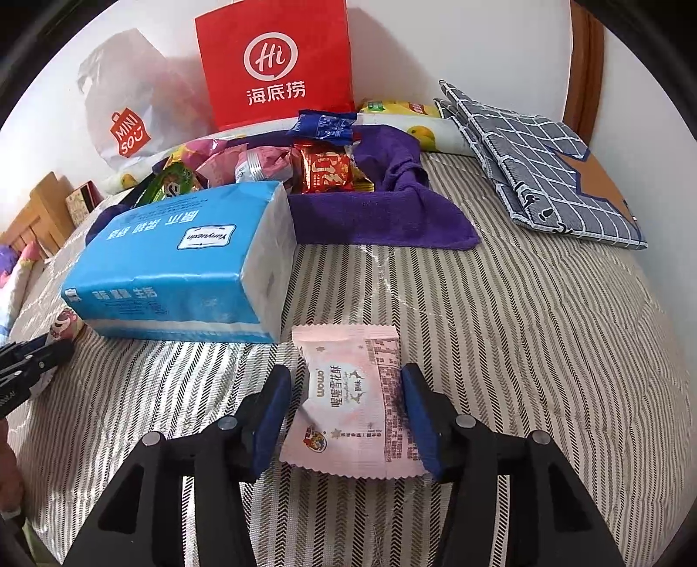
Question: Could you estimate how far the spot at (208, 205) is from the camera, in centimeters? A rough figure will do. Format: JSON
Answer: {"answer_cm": 12}

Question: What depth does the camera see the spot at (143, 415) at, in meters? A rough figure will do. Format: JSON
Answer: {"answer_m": 0.11}

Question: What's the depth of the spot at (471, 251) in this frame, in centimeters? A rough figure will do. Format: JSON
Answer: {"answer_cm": 18}

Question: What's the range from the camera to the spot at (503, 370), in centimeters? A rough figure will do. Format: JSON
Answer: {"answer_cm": 12}

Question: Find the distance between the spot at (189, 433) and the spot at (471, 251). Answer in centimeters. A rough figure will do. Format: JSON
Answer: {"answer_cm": 21}

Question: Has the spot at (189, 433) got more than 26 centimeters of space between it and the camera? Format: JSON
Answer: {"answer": false}

